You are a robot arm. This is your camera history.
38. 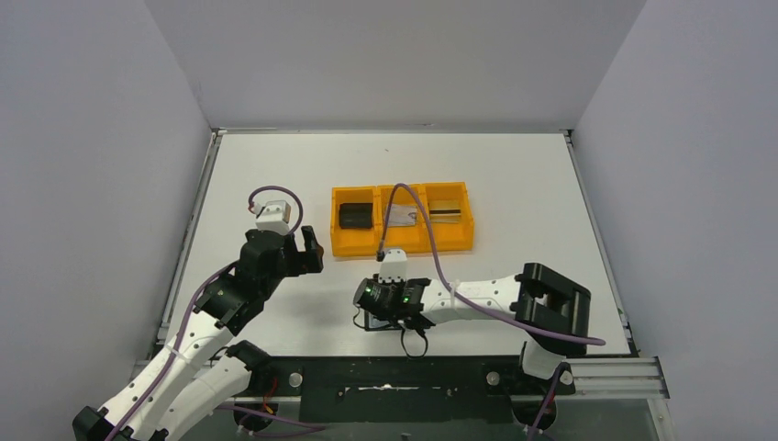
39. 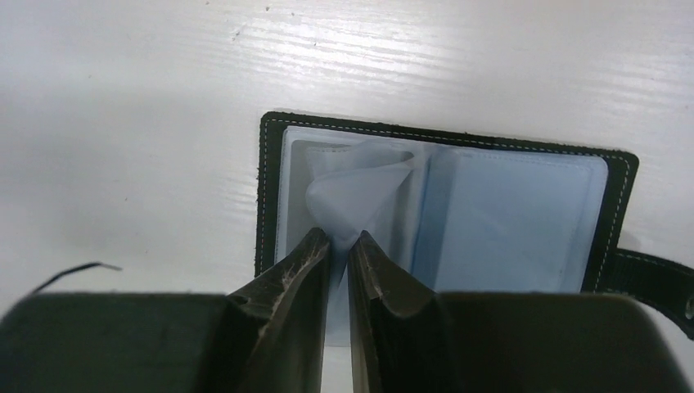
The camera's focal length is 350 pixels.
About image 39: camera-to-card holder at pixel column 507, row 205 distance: 151 mm
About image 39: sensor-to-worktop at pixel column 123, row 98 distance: 173 mm
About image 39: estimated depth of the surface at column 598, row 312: 33 mm
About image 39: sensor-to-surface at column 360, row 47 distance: 152 mm
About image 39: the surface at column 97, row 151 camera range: 181 mm
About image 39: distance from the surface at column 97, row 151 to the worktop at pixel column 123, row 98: 33 mm
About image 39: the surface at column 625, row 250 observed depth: 151 mm
